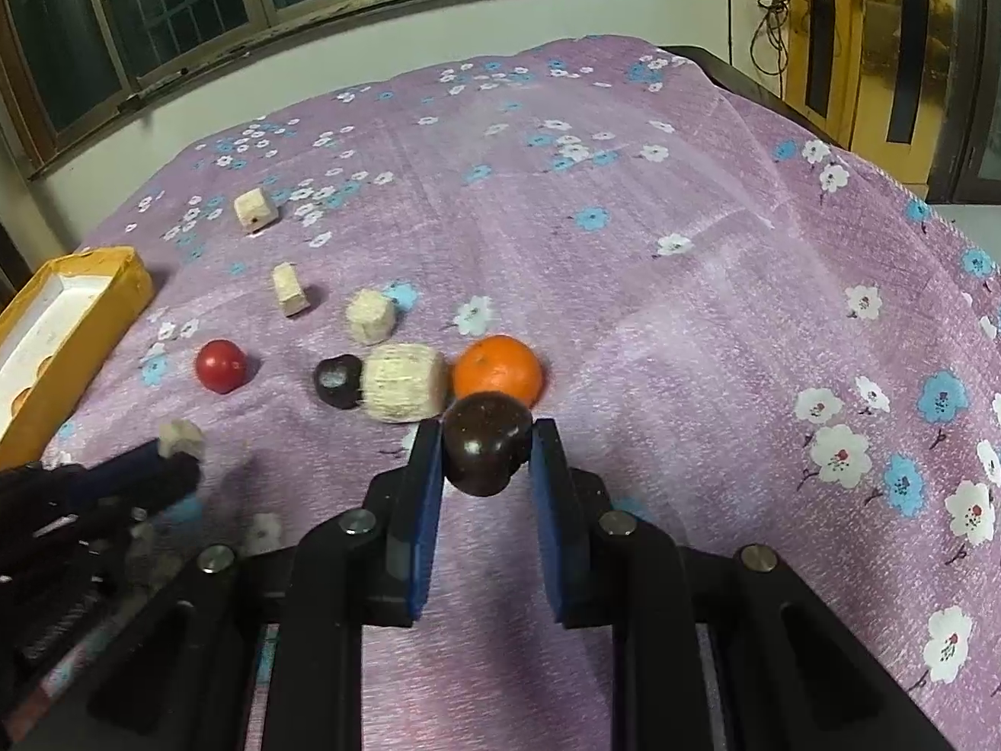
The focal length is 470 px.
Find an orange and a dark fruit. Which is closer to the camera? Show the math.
Orange: pixel (498, 362), depth ~ 17.5 cm
Dark fruit: pixel (486, 428), depth ~ 11.1 cm
Comparison: 11.1 < 17.5
Closer: dark fruit
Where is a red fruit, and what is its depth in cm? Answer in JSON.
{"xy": [219, 362], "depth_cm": 21.3}
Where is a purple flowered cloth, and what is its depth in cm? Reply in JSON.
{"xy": [778, 353], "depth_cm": 16.4}
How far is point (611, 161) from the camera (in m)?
0.31
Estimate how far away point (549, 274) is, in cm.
23.2
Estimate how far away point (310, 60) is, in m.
1.14
